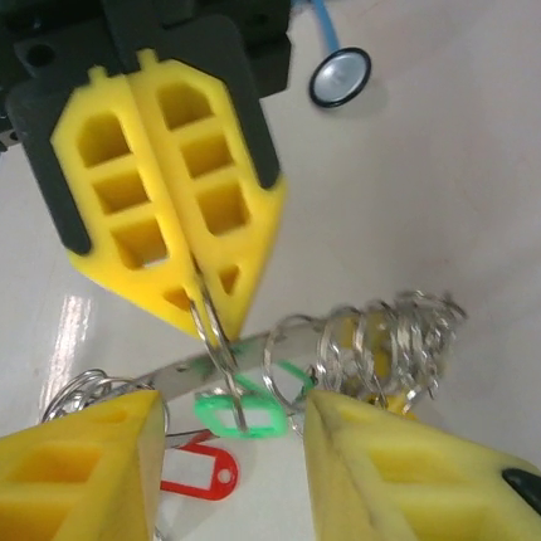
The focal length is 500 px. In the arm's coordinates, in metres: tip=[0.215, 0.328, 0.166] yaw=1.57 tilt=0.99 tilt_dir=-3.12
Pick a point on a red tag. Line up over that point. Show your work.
Red tag: at (200, 473)
Going straight down, the gripper lands at: (240, 479)
Gap right in the picture ≈ -0.018 m
Gap up in the picture ≈ 0.002 m
Picture right, in the arm's axes = (cos(yaw), sin(yaw)) = (cos(1.57), sin(1.57)) = (0.001, 1.000)
Picture up, in the arm's axes = (-sin(yaw), cos(yaw)) = (-1.000, 0.001)
Move = gap right × picture right + gap up × picture up = -0.018 × (0.001, 1.000) + 0.002 × (-1.000, 0.001) = (-0.002, -0.018) m
Target = tip + move = (0.215, 0.328) + (-0.002, -0.018) = (0.213, 0.310) m
Distance to move = √((-0.002)² + (-0.018)²) = 0.018 m
Already lined up (within 0.02 m)? 0.018 < 0.02, so yes
